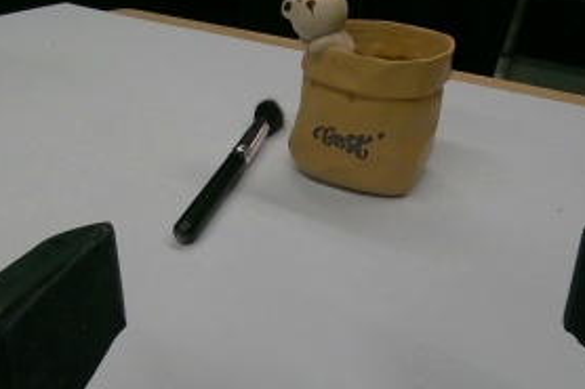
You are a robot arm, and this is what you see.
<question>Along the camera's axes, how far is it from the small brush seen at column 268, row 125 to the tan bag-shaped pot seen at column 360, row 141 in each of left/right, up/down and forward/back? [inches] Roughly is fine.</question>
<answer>2in right, 1in down, 3in back</answer>
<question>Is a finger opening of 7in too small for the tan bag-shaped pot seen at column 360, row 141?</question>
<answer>Nope</answer>
